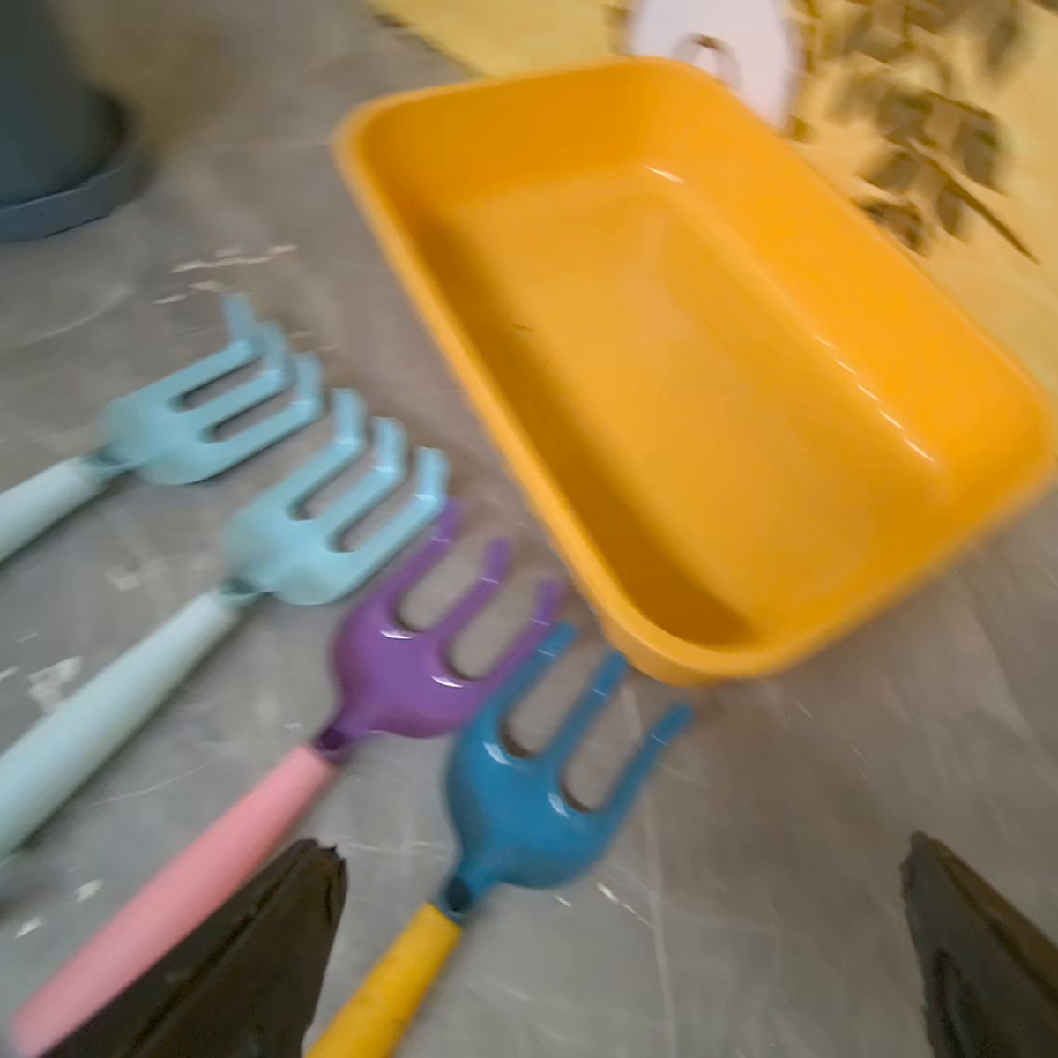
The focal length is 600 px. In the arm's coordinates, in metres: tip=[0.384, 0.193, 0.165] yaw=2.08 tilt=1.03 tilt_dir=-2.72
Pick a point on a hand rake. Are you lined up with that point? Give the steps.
Hand rake: at (283, 553)
Spot straight below the gripper: (545, 905)
Offset right in the image: about -0.131 m
Offset up in the image: about 0.132 m
Image right, in the arm's axes = (cos(yaw), sin(yaw)) = (cos(2.08), sin(2.08)) = (-0.487, 0.873)
Image up, in the arm's axes = (-sin(yaw), cos(yaw)) = (-0.873, -0.487)
Move = offset right * image right + offset up * image up = -0.131 * (-0.487, 0.873) + 0.132 * (-0.873, -0.487) = (-0.051, -0.179) m
New position = tip + move = (0.384, 0.193) + (-0.051, -0.179) = (0.333, 0.014) m
Distance to move = sqrt((-0.051)^2 + (-0.179)^2) = 0.186 m
Lined up (within 0.02 m)? 0.186 >= 0.02, so no
